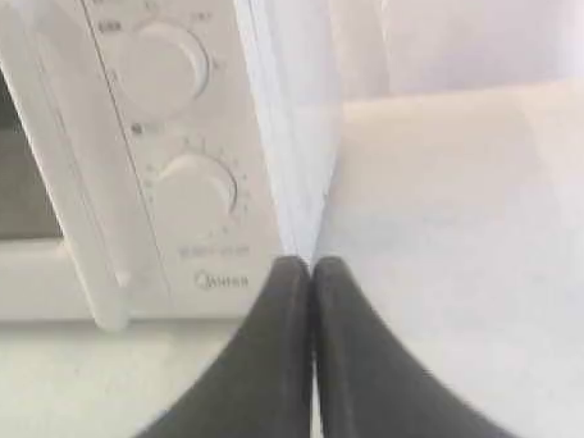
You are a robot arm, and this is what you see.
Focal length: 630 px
Operator: For the slowest grab of the round white knob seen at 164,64, should the gripper parked at the left or right edge of the picture be used?
Robot: Right.
Operator: Turning the picture 90 degrees anticlockwise into portrait, which half would hold the round white knob, the top or bottom?
Robot: Bottom.
Operator: On which side should I place a label so it sits over the microwave seen at 115,96, right or left?
Robot: Left.
